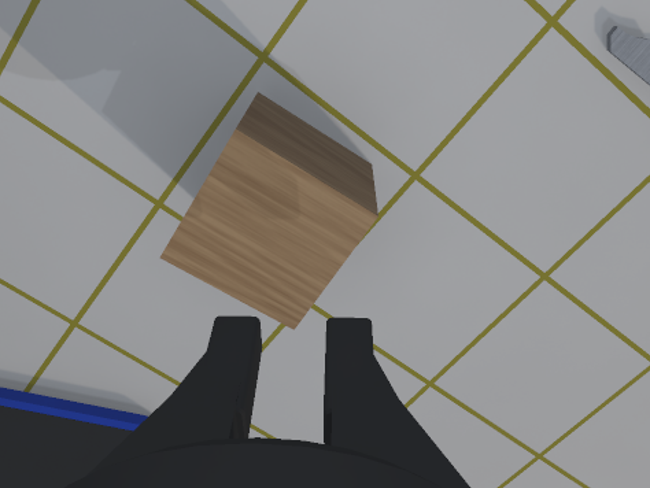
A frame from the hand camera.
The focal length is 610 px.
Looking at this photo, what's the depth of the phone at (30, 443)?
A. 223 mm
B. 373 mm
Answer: A. 223 mm
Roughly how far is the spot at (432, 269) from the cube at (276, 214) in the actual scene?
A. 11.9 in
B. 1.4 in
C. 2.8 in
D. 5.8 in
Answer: C. 2.8 in
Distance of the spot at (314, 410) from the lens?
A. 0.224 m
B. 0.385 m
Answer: A. 0.224 m
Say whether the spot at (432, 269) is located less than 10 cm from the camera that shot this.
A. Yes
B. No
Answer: B. No
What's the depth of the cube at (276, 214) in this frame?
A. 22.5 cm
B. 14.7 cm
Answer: B. 14.7 cm
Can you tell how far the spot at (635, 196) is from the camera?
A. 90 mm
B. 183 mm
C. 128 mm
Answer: B. 183 mm
